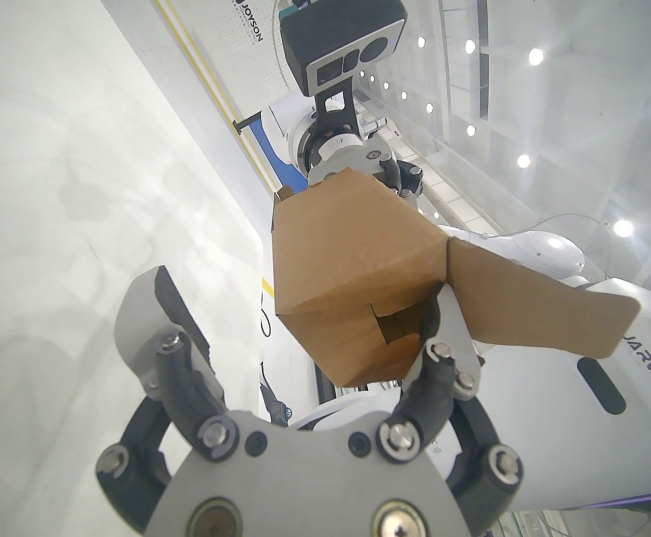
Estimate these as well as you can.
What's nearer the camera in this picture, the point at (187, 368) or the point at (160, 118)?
point at (187, 368)
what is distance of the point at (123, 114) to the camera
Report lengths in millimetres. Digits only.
301
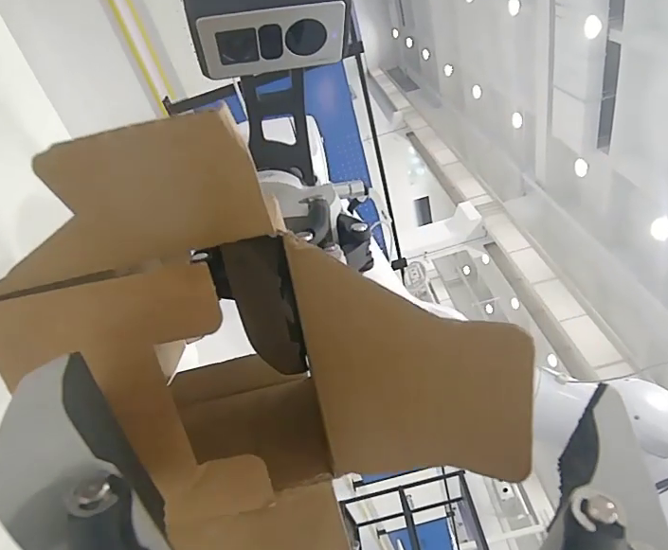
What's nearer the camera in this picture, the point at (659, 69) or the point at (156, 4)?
point at (156, 4)
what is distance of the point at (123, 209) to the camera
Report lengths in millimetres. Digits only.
99
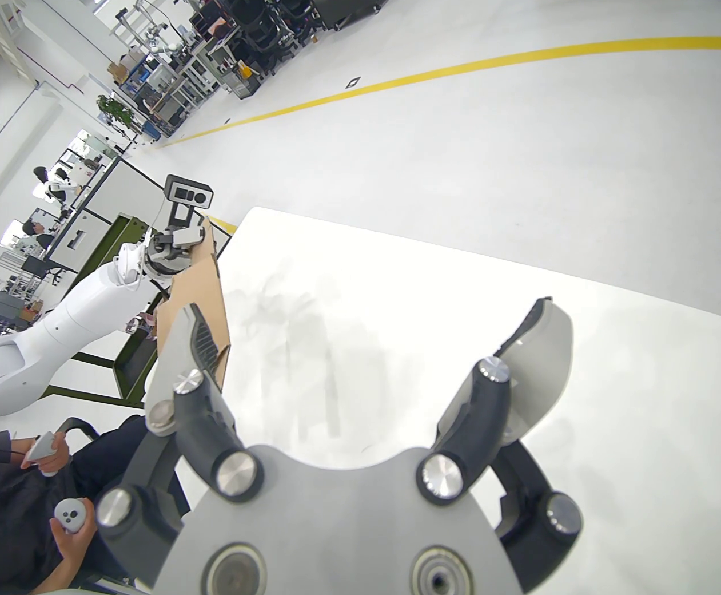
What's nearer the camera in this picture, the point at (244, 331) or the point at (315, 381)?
point at (315, 381)
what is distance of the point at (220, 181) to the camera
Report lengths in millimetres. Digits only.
2766
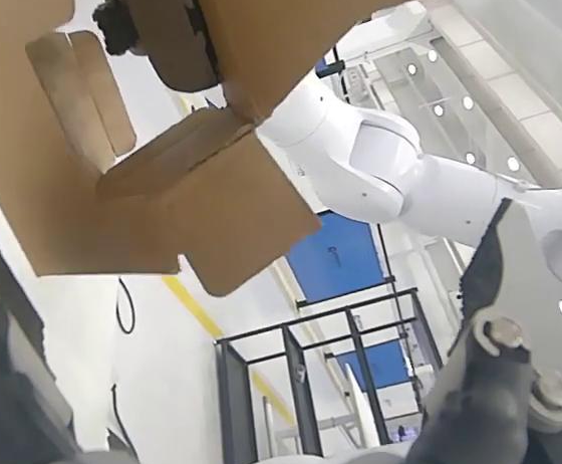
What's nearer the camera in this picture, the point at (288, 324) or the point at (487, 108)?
point at (288, 324)
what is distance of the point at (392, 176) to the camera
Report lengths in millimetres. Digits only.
557
